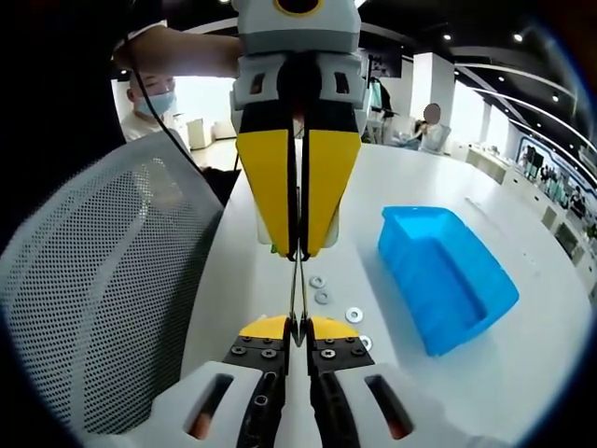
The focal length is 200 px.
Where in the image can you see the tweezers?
[296,290]

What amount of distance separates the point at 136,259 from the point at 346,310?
21.1cm

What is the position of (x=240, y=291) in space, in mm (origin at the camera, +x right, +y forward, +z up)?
(-59, 179, -62)

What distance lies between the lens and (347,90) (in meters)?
0.079

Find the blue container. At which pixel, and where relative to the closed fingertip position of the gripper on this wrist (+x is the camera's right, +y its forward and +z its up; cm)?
[447,273], offset (17.8, 6.7, 0.6)

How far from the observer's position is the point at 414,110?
3.039m

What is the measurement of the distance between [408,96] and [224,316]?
457.1cm

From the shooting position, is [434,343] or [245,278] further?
[245,278]

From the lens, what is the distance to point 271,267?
207mm

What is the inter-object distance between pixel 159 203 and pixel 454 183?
0.713m

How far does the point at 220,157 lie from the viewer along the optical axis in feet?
9.285

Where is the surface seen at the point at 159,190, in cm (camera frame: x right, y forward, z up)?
(-17.5, 19.4, 4.6)

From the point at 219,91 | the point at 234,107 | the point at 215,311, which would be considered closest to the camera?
the point at 234,107

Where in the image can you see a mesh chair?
(104,281)

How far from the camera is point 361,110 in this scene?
78mm

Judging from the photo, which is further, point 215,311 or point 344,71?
point 215,311

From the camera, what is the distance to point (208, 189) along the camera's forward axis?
281mm

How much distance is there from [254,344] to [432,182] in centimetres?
55.2

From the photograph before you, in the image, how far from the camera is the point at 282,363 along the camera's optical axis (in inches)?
2.53

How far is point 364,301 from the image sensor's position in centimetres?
17.4
